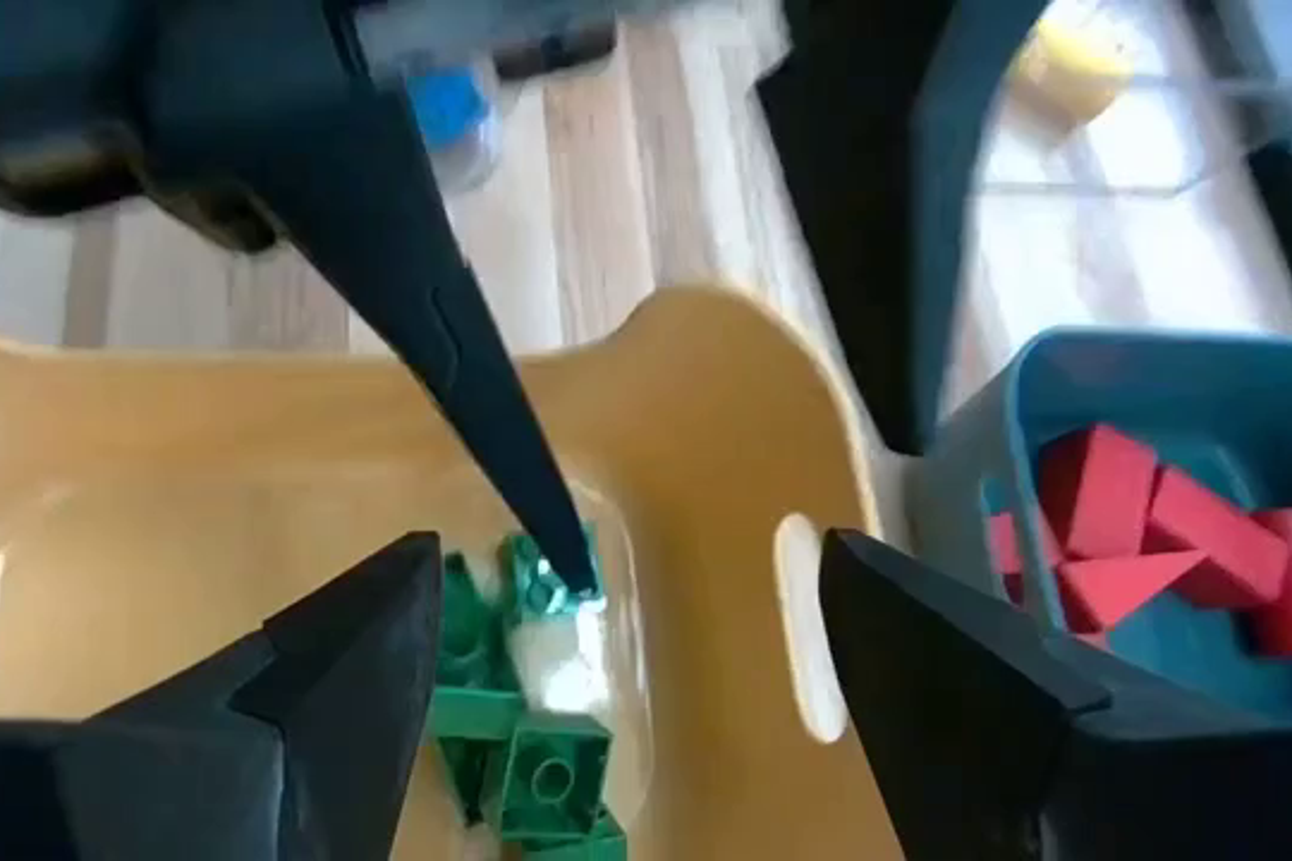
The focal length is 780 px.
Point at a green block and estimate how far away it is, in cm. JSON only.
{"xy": [544, 790], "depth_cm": 22.8}
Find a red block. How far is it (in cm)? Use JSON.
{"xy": [1197, 522], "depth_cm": 31.5}
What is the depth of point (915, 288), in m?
0.120
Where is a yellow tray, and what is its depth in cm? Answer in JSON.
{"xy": [58, 513], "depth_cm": 26.7}
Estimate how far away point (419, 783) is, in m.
0.260
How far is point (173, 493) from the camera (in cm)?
27.6
